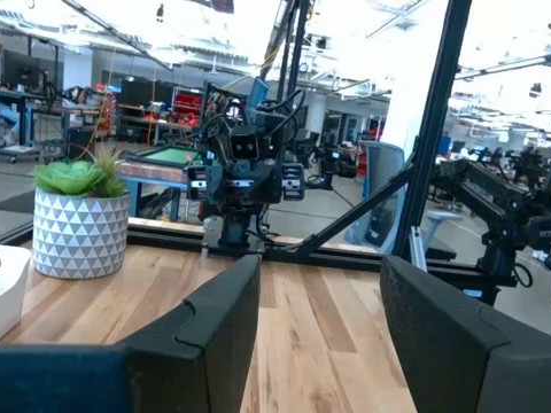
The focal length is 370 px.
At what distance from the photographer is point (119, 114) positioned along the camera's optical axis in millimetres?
4809

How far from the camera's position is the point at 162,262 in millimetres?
687

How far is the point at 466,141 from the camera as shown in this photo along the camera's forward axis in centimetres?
478.0

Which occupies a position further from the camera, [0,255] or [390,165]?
[390,165]

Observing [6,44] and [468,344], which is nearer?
[468,344]

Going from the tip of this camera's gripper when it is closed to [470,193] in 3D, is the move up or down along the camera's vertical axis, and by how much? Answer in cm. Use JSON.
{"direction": "up", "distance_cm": 5.0}

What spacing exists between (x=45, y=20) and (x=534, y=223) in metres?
5.770

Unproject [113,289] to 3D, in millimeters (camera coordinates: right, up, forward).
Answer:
(-240, -123, 559)

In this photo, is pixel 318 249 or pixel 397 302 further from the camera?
pixel 318 249

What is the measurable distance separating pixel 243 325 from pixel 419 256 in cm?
73.7

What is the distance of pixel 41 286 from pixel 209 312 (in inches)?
22.67

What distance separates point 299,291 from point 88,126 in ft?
16.104

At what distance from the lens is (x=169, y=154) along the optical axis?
2.284 metres

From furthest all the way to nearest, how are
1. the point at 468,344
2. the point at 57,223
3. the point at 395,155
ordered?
the point at 395,155 > the point at 57,223 > the point at 468,344

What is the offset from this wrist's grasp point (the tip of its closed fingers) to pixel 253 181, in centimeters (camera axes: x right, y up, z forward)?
(-4.9, 5.8, 47.2)

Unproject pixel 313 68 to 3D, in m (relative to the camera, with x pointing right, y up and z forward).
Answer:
(0.494, 1.759, 4.722)

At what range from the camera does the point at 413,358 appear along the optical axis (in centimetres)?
8.5

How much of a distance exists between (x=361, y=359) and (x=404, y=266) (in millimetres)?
425

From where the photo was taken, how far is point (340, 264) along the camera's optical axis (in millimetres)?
794

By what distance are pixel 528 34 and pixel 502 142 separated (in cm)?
129.4

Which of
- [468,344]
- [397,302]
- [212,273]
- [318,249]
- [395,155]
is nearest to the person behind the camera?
[468,344]

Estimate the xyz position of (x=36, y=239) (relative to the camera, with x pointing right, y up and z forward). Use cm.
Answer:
(-35.7, -4.9, 56.9)

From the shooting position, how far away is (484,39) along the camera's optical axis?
4.418 meters

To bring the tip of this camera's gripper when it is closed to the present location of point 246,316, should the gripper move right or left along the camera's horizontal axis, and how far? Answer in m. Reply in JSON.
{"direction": "left", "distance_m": 0.022}

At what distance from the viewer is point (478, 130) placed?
186.03 inches

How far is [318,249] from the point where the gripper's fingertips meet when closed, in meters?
0.729

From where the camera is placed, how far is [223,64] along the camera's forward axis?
4.637 meters
